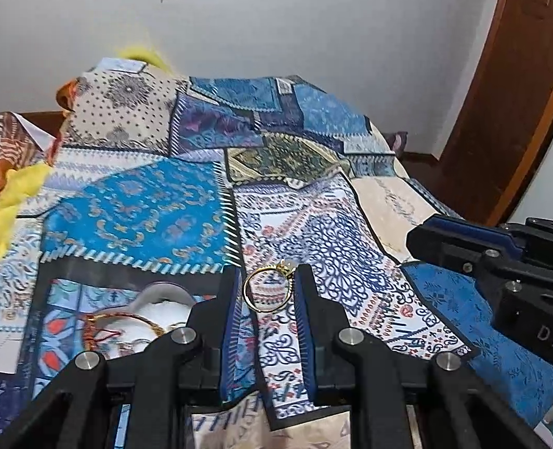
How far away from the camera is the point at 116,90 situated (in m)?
0.556

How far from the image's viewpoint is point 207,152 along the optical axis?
1.767ft

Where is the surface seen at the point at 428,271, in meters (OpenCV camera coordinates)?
(0.166, 0.053, 0.320)

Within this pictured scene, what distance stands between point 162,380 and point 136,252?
26.9cm

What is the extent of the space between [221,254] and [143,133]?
1.177 ft

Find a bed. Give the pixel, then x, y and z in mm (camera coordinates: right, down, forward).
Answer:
(144, 219), at (-151, -4, 345)

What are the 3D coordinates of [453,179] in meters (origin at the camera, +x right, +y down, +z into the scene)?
(1.259, -0.294, 2.008)

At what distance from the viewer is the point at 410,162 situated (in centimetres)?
220.9

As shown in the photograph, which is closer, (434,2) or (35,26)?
(35,26)

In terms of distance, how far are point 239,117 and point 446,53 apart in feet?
5.714

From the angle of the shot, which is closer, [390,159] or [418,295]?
[418,295]

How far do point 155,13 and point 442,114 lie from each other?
1.968 meters

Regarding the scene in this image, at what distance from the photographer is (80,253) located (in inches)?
10.64

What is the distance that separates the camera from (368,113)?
5.967 ft

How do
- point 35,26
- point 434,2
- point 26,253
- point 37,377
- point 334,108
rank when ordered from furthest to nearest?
1. point 434,2
2. point 35,26
3. point 334,108
4. point 26,253
5. point 37,377

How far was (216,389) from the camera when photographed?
0.222 feet

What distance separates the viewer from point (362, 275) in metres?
0.300

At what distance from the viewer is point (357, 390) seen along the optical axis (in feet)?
0.220
